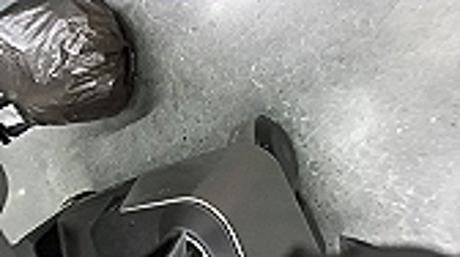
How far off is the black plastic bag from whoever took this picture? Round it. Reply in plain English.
Measured from the camera, the black plastic bag is 45 cm away.
